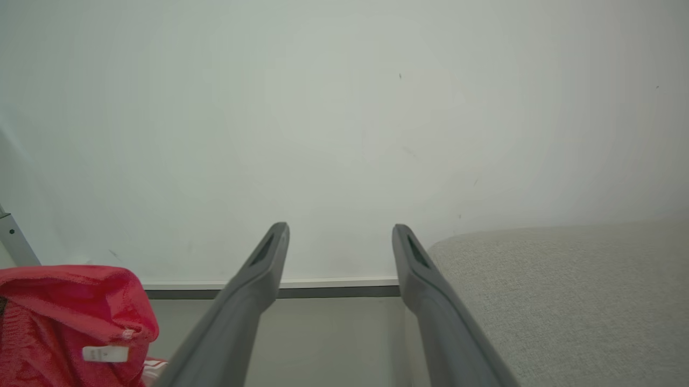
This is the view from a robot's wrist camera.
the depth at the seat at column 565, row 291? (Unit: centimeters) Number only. 27.8
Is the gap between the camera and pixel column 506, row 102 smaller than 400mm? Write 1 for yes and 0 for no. 0
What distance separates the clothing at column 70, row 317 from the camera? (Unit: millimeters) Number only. 190
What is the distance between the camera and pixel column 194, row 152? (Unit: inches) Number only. 25.6
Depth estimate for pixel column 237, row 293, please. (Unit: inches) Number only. 2.9
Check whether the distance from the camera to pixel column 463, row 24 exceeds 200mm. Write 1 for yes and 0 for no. 1
